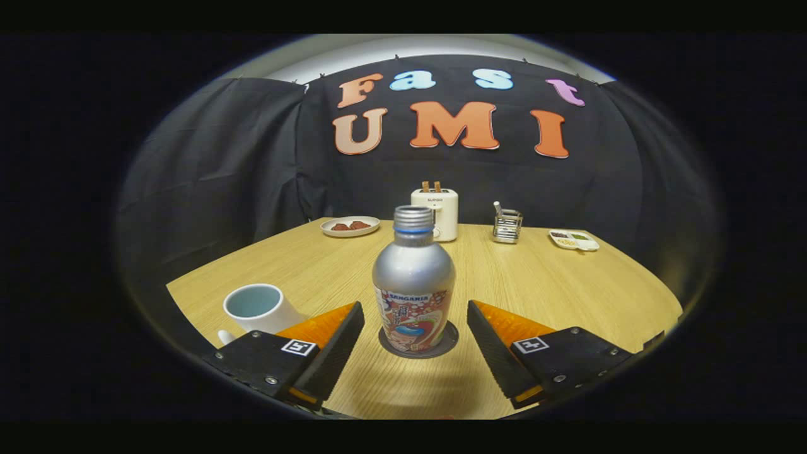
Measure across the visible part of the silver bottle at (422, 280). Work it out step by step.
Real size ≈ 6.8 cm
Edges: (372, 280), (454, 280)
Apparent size = 454 - 372 = 82 px
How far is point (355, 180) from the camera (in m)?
1.007
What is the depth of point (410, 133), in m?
0.850
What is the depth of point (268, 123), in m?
0.789
